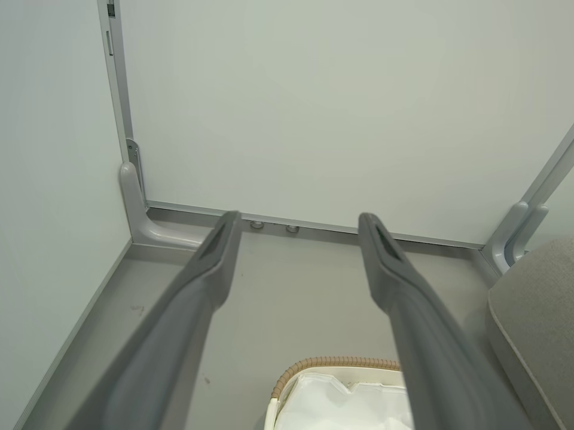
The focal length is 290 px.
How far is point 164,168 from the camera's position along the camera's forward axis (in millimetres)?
673

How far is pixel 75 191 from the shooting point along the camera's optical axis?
40.6 centimetres

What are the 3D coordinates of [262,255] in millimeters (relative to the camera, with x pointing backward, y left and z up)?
(-760, 61, -106)

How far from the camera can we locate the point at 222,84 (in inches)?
22.13

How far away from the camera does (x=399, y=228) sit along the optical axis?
0.789m

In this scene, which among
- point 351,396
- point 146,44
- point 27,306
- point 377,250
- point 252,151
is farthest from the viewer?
point 252,151

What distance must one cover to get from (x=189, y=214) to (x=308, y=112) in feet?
1.404

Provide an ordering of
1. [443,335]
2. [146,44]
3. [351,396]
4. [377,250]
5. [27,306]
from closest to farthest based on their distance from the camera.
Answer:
[443,335], [377,250], [27,306], [351,396], [146,44]

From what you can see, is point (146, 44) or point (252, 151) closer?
point (146, 44)

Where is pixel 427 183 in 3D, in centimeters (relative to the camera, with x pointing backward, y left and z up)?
(-70.4, -34.5, 7.7)

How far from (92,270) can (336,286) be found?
513mm

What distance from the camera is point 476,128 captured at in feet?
2.030

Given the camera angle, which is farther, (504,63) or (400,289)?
(504,63)

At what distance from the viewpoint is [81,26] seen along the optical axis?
354 millimetres

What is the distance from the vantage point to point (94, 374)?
483 millimetres

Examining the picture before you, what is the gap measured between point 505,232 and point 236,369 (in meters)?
0.773

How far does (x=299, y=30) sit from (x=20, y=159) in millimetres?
459

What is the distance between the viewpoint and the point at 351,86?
56.7 cm

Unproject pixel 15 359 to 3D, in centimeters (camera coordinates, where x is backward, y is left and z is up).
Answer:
(-33.4, 31.9, -17.1)

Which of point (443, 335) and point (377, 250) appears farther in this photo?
point (377, 250)

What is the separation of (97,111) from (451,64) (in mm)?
627

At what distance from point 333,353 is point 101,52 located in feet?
2.136

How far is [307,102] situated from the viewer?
22.98 inches
